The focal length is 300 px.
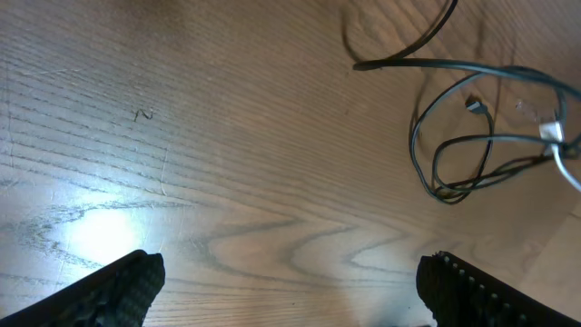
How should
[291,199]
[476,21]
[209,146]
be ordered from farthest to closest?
1. [476,21]
2. [291,199]
3. [209,146]

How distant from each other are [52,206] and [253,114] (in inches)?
5.73

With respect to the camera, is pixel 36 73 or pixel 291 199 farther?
pixel 291 199

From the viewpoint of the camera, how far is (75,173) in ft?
0.61

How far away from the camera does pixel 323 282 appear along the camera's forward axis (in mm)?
361

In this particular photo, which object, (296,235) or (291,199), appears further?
(296,235)

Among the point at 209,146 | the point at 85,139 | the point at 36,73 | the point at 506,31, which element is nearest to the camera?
the point at 36,73

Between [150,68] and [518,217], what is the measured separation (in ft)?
2.31

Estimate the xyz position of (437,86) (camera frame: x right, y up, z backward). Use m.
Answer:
(0.154, 0.083, -0.314)

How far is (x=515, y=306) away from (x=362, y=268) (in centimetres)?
34.9

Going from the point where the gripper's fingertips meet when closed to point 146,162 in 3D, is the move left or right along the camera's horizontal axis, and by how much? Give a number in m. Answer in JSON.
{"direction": "left", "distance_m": 0.100}

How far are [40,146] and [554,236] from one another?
1.02m

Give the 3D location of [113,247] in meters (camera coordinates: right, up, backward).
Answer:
(-0.132, -0.062, -0.217)

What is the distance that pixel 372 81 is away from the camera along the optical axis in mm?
269

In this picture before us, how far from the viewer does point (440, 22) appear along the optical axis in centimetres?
27.9

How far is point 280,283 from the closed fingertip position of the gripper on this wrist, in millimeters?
249

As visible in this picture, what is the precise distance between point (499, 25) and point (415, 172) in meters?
0.18

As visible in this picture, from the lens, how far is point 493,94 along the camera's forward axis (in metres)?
0.37

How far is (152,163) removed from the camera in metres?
0.20

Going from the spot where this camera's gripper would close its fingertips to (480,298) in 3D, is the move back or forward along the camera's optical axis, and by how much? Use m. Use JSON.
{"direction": "back", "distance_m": 0.024}

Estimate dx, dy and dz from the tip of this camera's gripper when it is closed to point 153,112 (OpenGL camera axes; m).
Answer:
(-0.090, 0.068, -0.097)

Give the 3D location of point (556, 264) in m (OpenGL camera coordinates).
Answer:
(0.669, -0.255, -0.739)

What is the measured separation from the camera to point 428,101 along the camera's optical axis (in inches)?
12.51

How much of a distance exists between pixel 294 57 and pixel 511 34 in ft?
0.94

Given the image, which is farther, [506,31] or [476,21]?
[506,31]

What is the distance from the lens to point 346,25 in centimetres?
23.4

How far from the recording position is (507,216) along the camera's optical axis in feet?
1.83
